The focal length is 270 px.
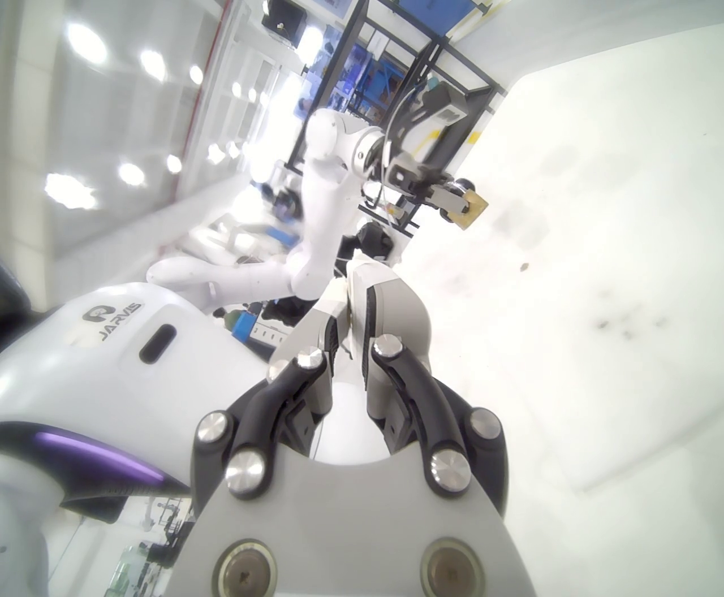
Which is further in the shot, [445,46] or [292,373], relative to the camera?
[445,46]

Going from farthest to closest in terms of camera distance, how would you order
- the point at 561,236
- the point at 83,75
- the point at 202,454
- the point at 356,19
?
the point at 83,75 → the point at 356,19 → the point at 561,236 → the point at 202,454

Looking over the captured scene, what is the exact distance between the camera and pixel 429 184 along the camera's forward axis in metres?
0.359

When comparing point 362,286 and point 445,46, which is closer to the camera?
point 362,286

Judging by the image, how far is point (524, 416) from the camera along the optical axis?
0.944ft

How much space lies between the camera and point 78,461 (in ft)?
0.858

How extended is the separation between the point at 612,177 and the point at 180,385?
605 mm

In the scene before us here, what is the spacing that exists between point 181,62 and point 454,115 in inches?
204.69

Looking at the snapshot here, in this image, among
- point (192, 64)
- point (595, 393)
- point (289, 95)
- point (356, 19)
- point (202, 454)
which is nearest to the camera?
point (202, 454)

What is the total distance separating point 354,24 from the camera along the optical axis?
1.085 metres

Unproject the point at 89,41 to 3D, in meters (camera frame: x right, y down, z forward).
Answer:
(-2.812, -2.601, 2.477)

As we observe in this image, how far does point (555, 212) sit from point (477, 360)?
236 millimetres

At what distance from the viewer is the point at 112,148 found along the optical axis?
3.390 meters

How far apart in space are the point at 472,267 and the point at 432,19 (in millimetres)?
4966

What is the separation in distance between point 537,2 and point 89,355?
3.679 m

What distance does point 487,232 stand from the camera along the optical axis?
1.607ft

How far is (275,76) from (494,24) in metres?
3.612

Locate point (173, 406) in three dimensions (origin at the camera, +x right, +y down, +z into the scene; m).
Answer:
(-0.232, 0.151, 0.335)

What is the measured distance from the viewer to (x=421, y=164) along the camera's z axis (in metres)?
0.368

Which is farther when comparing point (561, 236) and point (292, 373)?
point (561, 236)

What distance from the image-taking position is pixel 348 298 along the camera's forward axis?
0.119m

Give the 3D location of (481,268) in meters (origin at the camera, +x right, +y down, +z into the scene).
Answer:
(0.216, -0.032, 0.464)

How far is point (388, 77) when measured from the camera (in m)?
3.923
